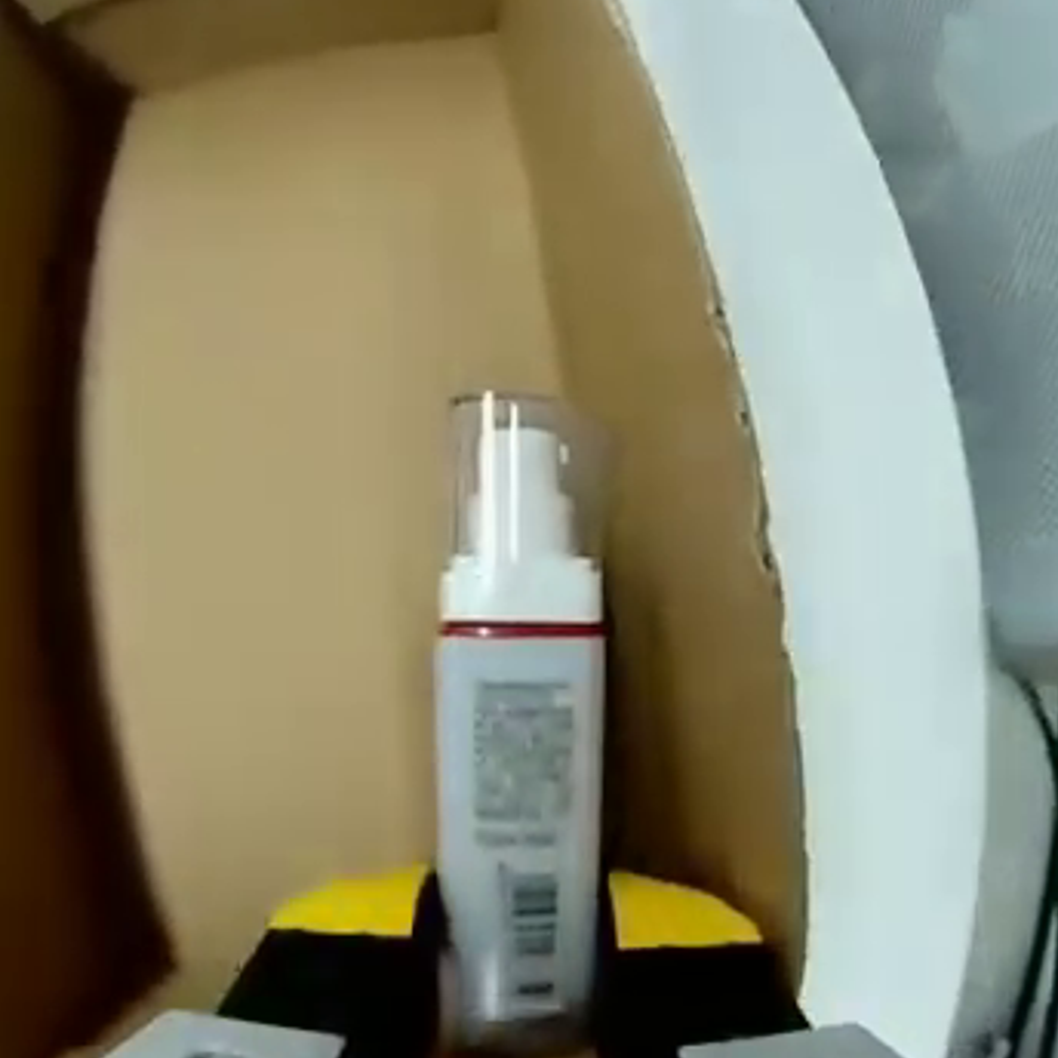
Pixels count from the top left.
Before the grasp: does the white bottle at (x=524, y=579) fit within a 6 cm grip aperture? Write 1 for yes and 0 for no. 1
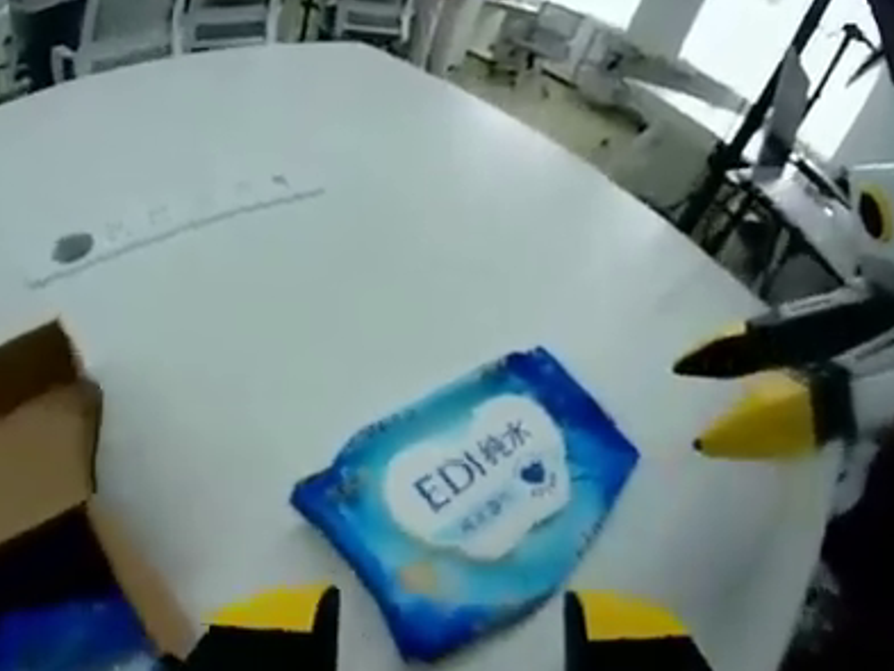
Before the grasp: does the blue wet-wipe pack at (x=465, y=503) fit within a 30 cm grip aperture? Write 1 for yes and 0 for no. 1
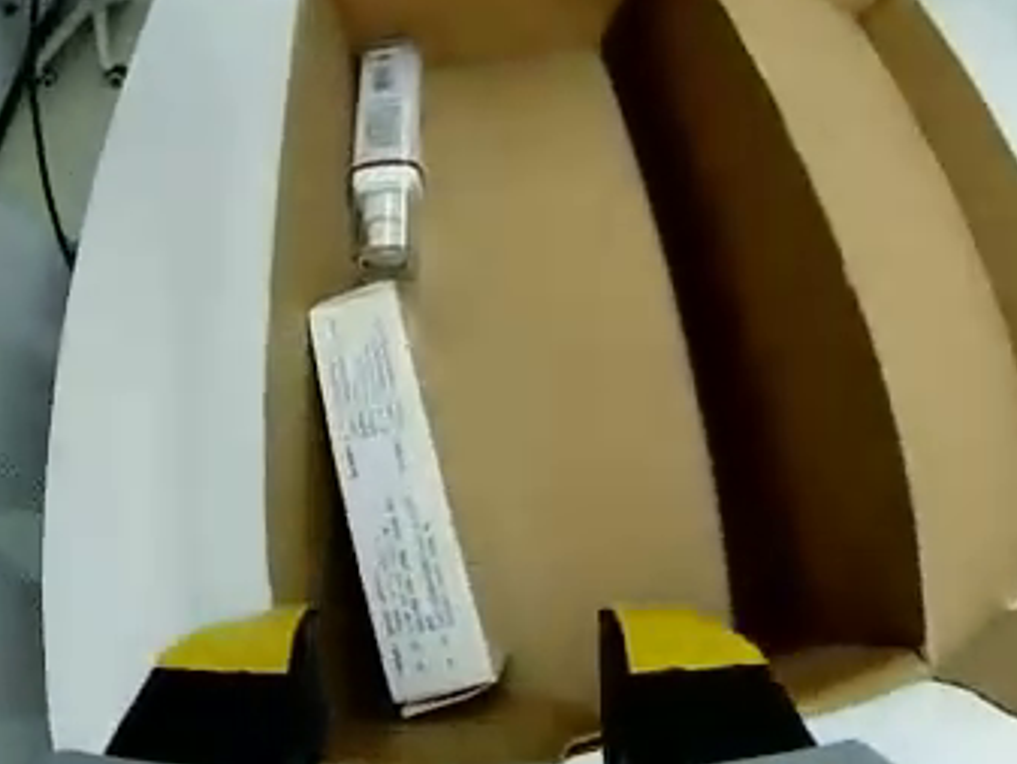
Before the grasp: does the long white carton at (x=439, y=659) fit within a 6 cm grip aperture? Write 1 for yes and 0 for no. 1
